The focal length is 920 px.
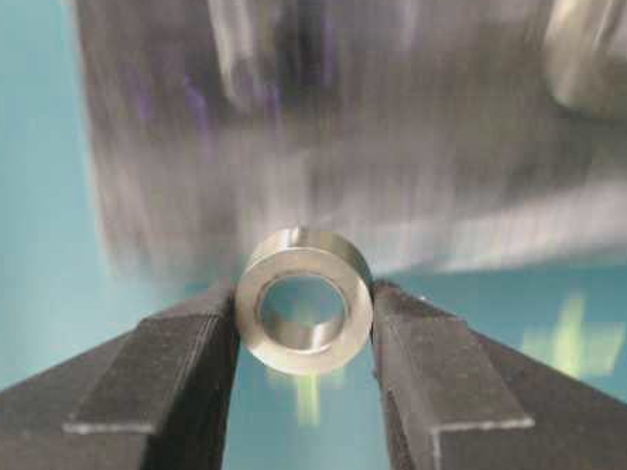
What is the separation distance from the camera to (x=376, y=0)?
0.662 feet

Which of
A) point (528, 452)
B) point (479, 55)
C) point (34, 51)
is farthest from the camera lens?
point (34, 51)

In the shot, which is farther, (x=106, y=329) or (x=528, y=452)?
(x=106, y=329)

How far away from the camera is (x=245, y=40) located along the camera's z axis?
0.205m

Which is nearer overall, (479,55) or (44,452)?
(44,452)

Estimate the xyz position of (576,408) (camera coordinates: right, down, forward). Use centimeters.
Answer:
(2.7, 1.8, 9.5)

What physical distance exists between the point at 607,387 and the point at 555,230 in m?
0.062

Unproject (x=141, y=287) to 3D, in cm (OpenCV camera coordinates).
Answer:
(-4.6, 1.4, 24.7)

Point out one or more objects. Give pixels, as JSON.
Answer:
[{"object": "small silver ring-shaped metal washer", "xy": [304, 299]}]

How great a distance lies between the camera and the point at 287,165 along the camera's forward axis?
212 millimetres

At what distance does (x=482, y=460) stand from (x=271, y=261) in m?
0.067

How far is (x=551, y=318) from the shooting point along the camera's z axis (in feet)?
0.806

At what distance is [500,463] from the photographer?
0.083m

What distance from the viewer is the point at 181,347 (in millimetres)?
117

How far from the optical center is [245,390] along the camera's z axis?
0.832 feet

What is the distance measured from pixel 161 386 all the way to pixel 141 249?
0.116 meters

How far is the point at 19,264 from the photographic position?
0.806 ft

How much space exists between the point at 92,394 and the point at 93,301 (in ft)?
0.502
